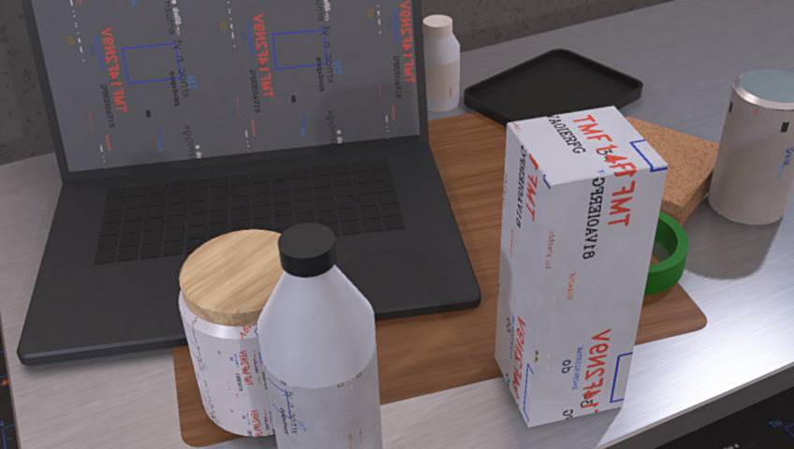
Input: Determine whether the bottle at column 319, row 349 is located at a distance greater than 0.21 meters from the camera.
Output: Yep
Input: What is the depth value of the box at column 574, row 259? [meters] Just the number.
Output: 0.508
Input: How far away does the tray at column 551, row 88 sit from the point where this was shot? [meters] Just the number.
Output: 0.964
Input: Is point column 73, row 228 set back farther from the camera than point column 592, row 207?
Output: Yep
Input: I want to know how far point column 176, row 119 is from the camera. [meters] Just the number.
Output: 0.822
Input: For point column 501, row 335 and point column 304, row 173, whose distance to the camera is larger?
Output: point column 304, row 173
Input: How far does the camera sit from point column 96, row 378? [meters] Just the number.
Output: 0.641
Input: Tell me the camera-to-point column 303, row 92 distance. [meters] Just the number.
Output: 0.830
